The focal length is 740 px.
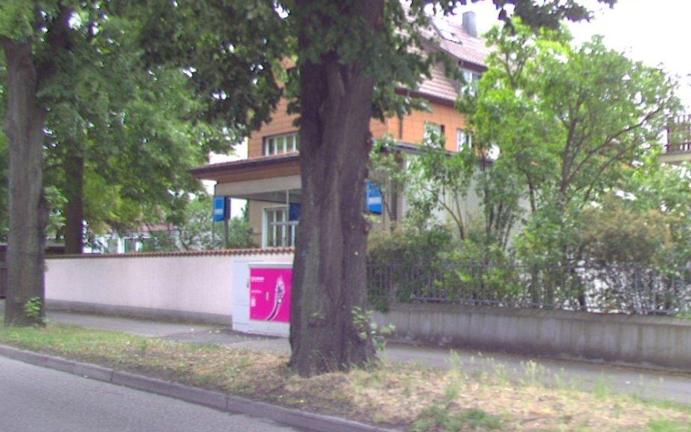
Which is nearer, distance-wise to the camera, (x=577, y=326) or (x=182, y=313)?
(x=577, y=326)

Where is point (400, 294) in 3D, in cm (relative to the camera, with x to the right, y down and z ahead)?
(102, 138, 1345)

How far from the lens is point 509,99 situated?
43.9 feet

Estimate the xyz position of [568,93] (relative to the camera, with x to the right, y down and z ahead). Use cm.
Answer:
(366, -197, 1186)

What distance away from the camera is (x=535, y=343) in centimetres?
1138

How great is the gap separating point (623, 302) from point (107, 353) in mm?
8216

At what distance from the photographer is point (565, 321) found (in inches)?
433

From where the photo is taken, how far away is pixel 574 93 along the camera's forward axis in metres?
12.1

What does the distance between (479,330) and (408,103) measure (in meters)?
4.03

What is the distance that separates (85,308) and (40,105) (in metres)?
9.19

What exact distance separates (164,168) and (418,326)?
19.6 meters

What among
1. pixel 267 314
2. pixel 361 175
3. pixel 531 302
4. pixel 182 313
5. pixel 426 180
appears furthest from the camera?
pixel 182 313

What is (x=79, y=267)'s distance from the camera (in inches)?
996

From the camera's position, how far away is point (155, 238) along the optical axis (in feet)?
138

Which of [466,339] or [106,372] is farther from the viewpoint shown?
[466,339]

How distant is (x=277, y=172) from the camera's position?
20836 millimetres

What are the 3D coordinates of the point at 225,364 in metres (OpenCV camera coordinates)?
(-1.52, 1.89, 9.93)

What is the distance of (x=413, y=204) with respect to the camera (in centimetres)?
1454

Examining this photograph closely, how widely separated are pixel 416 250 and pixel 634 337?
4914mm

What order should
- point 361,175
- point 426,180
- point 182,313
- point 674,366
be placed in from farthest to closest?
point 182,313, point 426,180, point 674,366, point 361,175

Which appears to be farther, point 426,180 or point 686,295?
point 426,180

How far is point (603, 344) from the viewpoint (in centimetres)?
1045

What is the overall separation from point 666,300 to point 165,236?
35232 mm
